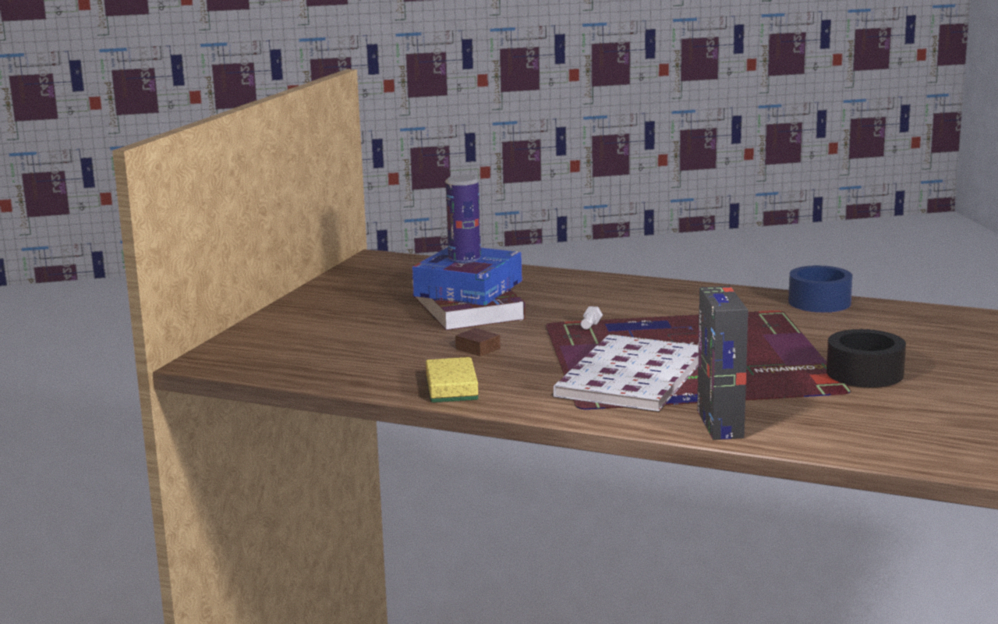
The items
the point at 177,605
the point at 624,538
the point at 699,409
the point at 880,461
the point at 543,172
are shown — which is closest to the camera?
the point at 880,461

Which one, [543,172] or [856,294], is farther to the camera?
[543,172]

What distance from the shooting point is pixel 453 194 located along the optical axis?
2.360 meters

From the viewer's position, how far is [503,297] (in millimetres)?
2387

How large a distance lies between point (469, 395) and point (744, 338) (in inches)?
15.84

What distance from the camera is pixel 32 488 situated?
381.0 cm

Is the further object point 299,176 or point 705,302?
point 299,176

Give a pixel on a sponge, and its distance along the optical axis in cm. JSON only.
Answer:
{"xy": [451, 380], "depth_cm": 205.9}

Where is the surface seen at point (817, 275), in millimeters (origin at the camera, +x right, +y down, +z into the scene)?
(521, -59, 2445)

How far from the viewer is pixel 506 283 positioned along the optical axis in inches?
94.94

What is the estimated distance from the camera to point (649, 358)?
214.3 centimetres

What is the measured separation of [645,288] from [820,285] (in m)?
0.302

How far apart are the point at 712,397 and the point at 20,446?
2691 mm

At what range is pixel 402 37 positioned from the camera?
5469 millimetres

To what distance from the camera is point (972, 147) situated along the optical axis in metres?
5.928

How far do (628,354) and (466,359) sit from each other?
23.4 cm

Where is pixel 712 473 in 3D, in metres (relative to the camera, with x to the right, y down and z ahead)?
(0.542, 0.409, 3.796)

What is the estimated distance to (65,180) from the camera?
17.708 feet
